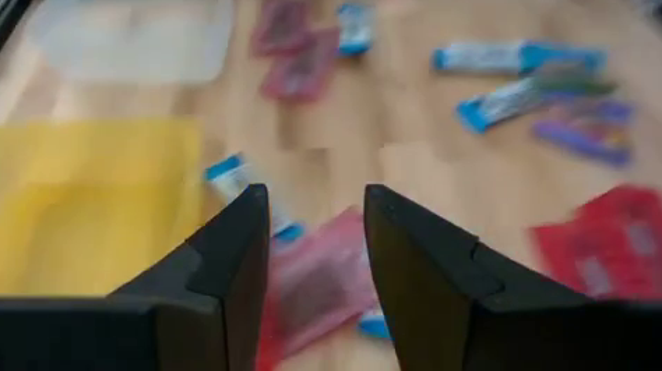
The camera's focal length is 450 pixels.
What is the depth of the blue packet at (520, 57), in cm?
41.1
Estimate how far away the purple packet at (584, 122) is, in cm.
35.7
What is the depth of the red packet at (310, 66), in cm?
46.0
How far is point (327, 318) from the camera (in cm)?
28.4
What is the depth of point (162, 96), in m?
0.443
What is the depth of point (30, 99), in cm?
45.3
